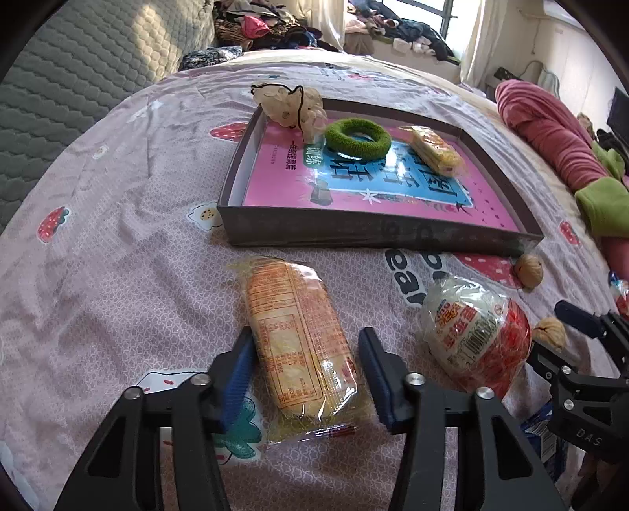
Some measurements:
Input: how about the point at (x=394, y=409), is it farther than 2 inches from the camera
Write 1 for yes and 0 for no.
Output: 1
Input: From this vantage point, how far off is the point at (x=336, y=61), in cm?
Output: 74.3 centimetres
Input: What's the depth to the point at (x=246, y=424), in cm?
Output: 9.5 centimetres
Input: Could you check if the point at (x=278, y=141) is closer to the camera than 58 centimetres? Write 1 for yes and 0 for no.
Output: 1
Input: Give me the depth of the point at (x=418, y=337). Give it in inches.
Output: 5.1 inches
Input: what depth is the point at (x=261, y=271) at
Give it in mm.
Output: 121 millimetres
